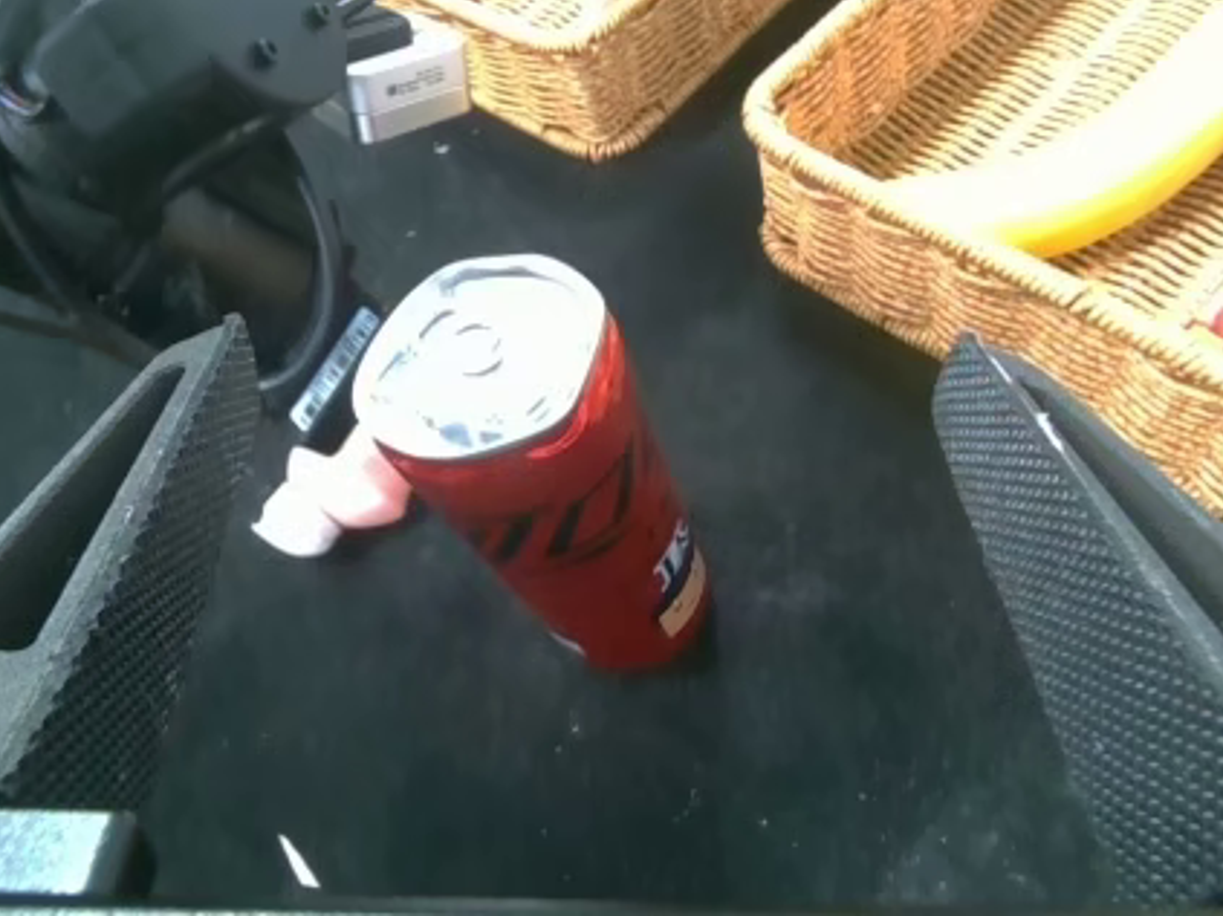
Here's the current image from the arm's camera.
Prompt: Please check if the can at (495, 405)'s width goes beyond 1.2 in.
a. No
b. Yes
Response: b. Yes

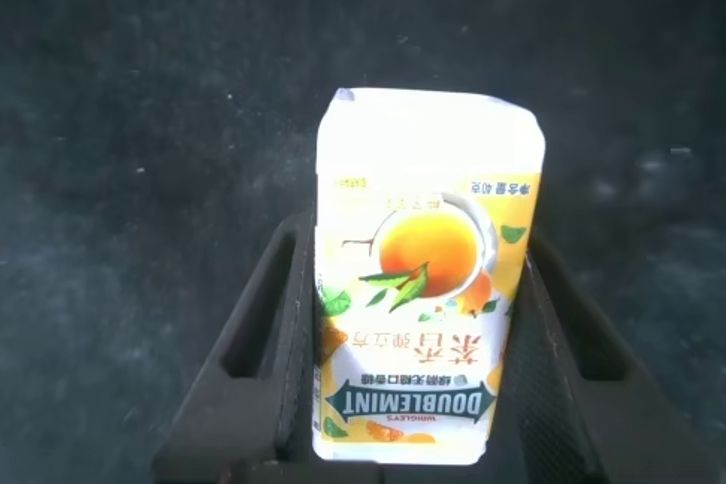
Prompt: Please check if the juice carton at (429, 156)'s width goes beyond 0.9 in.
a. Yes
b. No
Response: a. Yes

